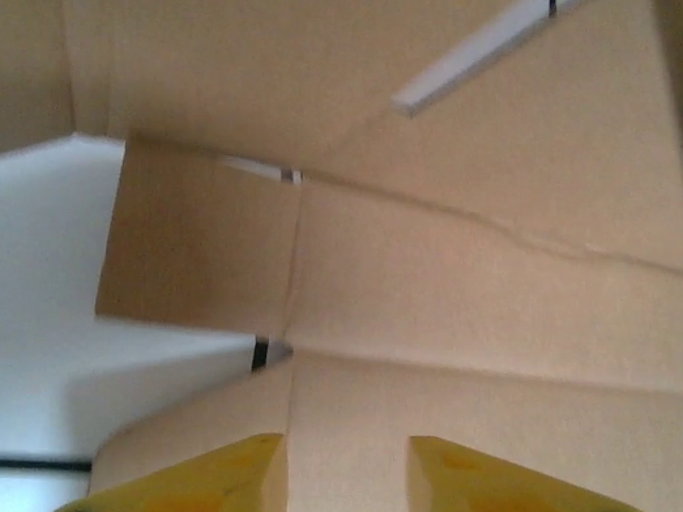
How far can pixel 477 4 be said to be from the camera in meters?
0.196

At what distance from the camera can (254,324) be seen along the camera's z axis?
0.146 metres

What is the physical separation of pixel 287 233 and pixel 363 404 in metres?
0.057

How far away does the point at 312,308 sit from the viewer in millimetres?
154

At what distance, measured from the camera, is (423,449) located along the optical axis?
0.083 meters

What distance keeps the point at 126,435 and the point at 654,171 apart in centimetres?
23.0

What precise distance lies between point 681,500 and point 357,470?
14.8 cm

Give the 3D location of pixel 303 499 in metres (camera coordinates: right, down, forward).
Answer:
(-0.011, 0.069, 0.144)

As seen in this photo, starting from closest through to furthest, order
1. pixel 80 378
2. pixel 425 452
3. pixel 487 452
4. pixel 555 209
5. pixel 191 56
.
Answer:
pixel 425 452 → pixel 80 378 → pixel 191 56 → pixel 487 452 → pixel 555 209

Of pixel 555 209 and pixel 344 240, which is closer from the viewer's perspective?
pixel 344 240

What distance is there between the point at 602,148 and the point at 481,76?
0.210 feet

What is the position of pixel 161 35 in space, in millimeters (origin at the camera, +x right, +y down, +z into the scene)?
(-51, -62, 146)

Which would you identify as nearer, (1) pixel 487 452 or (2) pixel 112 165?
(2) pixel 112 165

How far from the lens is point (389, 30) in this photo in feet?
0.585

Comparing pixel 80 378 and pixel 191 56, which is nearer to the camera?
pixel 80 378

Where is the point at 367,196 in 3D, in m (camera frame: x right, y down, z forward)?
(0.008, -0.019, 0.166)

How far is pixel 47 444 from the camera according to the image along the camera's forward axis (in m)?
0.122

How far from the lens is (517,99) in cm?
19.8

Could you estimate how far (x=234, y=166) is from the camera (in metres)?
0.150

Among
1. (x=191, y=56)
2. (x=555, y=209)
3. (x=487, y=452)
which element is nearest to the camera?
(x=191, y=56)

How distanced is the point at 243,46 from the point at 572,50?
0.139 meters

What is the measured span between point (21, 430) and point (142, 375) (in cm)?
2.9

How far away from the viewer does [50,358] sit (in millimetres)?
124
